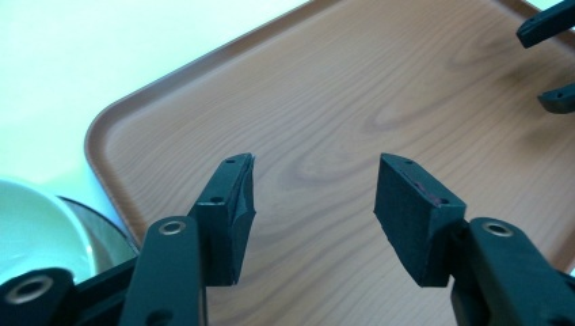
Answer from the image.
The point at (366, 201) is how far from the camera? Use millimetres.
Estimated at 191 mm.

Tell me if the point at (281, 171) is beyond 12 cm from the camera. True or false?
true

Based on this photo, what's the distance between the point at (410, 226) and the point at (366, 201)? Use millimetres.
It comes to 111 mm.

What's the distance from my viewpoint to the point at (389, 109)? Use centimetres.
22.4 cm.

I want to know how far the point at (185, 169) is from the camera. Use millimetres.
The camera is 194 mm from the point at (185, 169).

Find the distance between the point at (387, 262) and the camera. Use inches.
Approximately 6.9 in.

